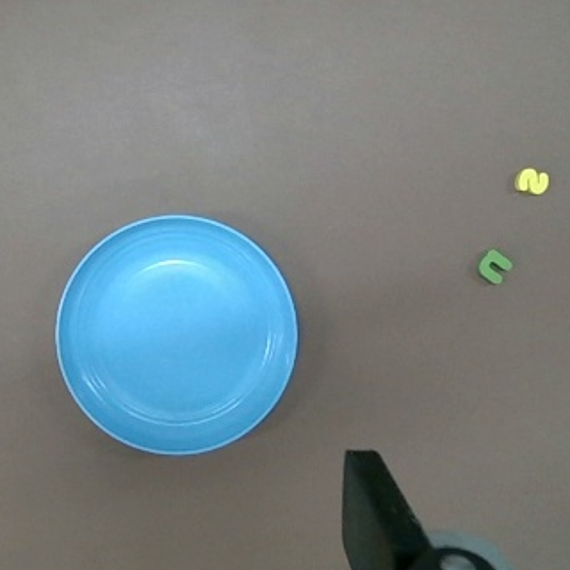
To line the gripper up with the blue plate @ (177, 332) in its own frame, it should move 0.1 inches to the right and 3.2 inches down.
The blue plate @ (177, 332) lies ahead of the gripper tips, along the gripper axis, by 16.2 inches.
